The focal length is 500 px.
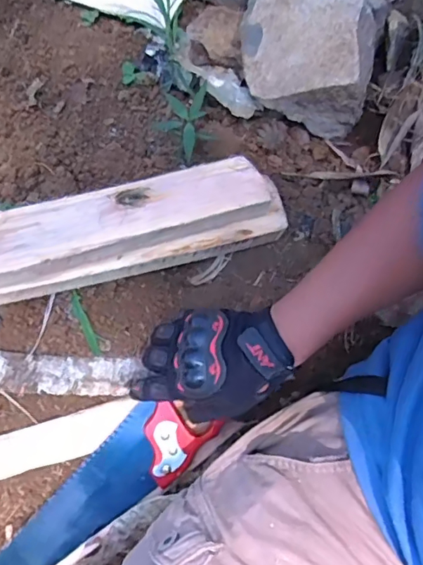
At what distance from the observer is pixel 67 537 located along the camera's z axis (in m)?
0.591

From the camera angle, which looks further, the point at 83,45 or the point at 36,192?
the point at 83,45

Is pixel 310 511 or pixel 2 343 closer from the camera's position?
pixel 310 511

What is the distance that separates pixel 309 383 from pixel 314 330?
0.529ft

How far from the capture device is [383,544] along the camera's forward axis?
1.321ft

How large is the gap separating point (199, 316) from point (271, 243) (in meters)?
0.204

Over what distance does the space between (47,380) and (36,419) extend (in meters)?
0.053

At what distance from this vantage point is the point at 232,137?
2.241 feet

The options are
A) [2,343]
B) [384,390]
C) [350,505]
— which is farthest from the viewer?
[2,343]

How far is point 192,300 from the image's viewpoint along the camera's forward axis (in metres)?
0.648

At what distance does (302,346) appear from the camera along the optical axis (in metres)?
0.486

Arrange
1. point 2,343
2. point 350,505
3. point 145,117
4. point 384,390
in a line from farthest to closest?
point 145,117, point 2,343, point 384,390, point 350,505

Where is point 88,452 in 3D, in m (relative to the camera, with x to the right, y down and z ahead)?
(-0.140, 0.193, 0.587)

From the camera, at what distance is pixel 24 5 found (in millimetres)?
797

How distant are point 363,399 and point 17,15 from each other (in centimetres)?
76.2

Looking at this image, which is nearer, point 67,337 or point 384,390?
point 384,390

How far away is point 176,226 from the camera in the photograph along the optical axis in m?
0.572

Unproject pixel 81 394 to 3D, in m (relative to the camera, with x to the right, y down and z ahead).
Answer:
(-0.146, 0.126, 0.579)

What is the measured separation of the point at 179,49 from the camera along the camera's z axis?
697mm

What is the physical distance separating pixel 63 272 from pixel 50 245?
3.6 cm

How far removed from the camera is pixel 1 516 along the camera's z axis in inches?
24.01

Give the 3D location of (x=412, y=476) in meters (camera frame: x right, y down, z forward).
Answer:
(0.159, 0.152, 0.392)

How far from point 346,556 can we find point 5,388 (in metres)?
0.379
